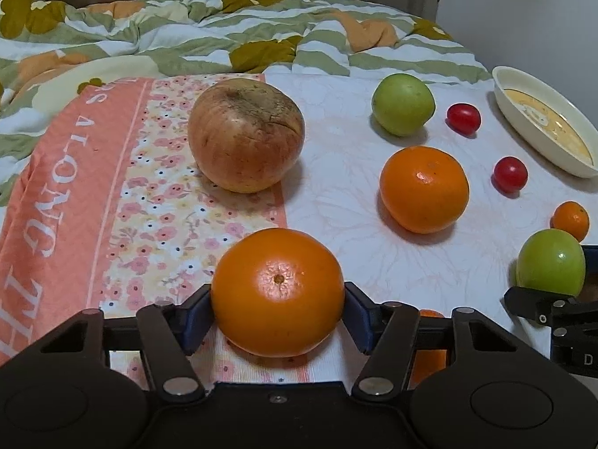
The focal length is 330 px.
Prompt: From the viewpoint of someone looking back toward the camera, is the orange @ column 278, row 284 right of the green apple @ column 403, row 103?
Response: yes

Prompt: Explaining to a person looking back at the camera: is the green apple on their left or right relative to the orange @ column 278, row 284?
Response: left

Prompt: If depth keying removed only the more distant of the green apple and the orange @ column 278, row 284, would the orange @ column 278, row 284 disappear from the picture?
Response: no

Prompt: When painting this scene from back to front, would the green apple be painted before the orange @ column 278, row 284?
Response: yes

